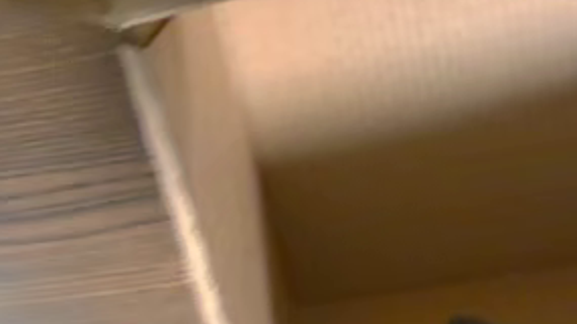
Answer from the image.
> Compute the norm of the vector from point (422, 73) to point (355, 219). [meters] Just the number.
0.058
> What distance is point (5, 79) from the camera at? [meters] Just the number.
0.219
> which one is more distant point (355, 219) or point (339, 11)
point (355, 219)
